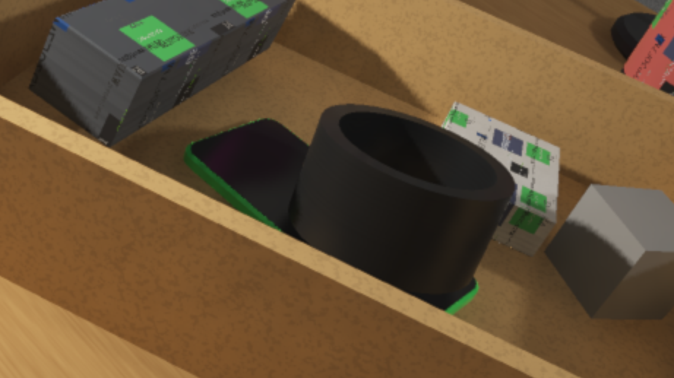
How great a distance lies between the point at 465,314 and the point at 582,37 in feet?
1.47

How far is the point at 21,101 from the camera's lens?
43.4cm

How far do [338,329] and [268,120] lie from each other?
0.20m

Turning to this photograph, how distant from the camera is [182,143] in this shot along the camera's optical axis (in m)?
0.46

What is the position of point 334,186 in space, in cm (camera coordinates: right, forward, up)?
(-0.1, 38.1, 0.1)

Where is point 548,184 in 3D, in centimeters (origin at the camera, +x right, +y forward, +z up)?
(11.7, 50.7, 0.2)

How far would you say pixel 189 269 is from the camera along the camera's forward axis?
1.037ft

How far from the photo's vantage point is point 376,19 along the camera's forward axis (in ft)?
1.83

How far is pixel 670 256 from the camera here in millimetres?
451

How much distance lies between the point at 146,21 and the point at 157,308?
0.15m

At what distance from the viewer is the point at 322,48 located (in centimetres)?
57.8

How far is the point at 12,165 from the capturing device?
313 mm

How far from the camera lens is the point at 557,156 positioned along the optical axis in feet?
1.76

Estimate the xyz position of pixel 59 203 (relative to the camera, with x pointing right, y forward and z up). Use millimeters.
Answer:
(-103, 316, -5)

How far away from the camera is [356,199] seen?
0.38 meters
